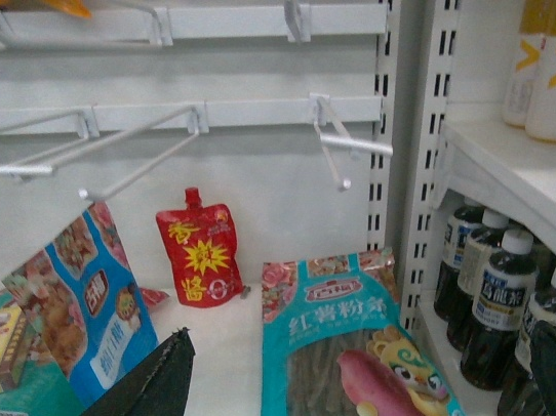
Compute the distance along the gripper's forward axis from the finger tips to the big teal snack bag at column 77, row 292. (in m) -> That'd be 0.179 m.
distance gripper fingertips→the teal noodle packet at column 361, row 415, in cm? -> My estimate: 30.2 cm.
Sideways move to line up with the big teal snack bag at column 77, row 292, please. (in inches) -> Approximately 7.5 in left.
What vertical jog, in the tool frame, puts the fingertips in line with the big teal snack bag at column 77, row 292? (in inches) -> The gripper should go 4.4 in down.
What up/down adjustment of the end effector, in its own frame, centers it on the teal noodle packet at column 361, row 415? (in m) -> Move the gripper 0.245 m down.
